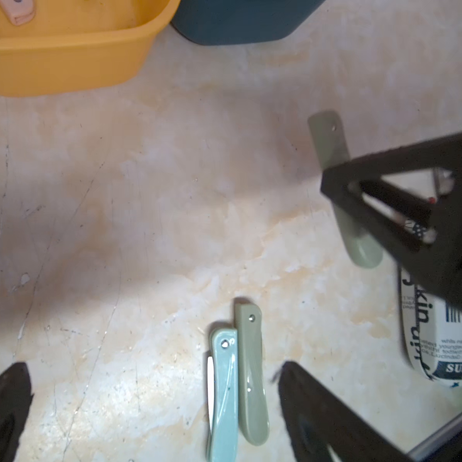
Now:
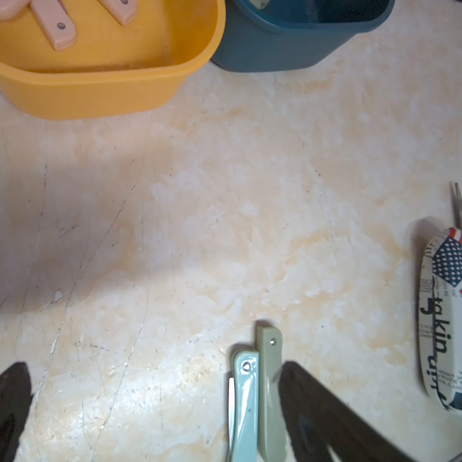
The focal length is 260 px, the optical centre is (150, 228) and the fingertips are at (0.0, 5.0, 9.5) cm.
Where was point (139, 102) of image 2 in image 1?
[103, 74]
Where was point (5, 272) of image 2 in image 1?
out of view
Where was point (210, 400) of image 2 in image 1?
[189, 381]
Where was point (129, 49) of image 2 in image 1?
[93, 23]
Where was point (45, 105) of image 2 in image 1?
[1, 79]
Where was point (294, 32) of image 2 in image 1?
out of view
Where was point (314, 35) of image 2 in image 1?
[283, 3]
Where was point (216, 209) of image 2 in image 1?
[190, 185]
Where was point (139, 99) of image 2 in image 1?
[102, 70]
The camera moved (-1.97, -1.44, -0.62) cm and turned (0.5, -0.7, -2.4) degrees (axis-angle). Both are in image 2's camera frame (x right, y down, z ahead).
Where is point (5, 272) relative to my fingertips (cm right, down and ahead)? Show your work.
In image 1: out of view, so can't triangulate
Estimated depth: about 18.0 cm
Right of the camera: about -10.1 cm
Down from the camera: about 2.8 cm
From the fingertips = (right, down, depth) - fingertips = (-10.1, 2.8, 18.0) - (0.0, 5.0, 9.5) = (-10.1, -2.2, 8.5) cm
Would the fingertips close on that exact spot? no
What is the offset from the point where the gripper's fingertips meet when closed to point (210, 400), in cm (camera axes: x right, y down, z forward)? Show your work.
In image 1: (189, 381)
Lens distortion: small
With the camera's turn undone = (189, 381) rotated by (-0.5, 0.7, 2.4) degrees = (186, 386)
Disparity in x = 186 - 210 = -24 px
Pixels from centre = 186 - 150 = 36 px
Depth = (focal length * move right - pixels from centre * move ahead) / disparity = (260 * (-1.97) - 36 * (-0.62)) / (-24) = (-512.2 - (-22.32)) / (-24) = -489.88 / (-24) = 20.4 cm
Right of the camera: about 4.7 cm
Down from the camera: about 12.7 cm
From the fingertips = (right, down, depth) - fingertips = (4.7, 12.7, 20.4) - (0.0, 5.0, 9.5) = (4.7, 7.7, 10.9) cm
Would the fingertips close on that exact spot? no
